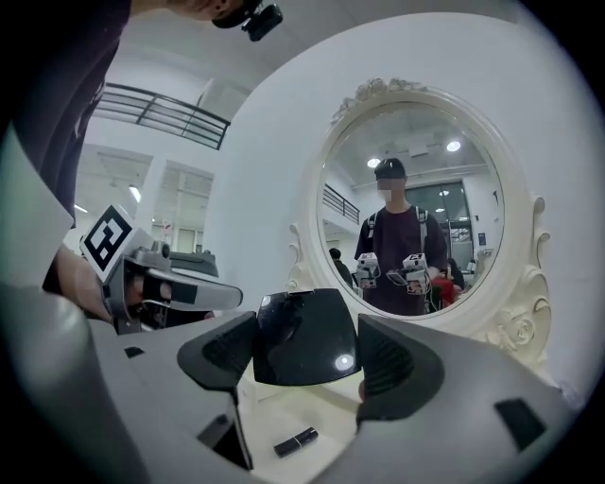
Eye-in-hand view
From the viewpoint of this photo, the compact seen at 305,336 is 8.1 cm away.
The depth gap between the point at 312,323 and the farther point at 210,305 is 3.8 cm.
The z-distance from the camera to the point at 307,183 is 42.5 cm.
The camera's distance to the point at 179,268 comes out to 45.4 cm.
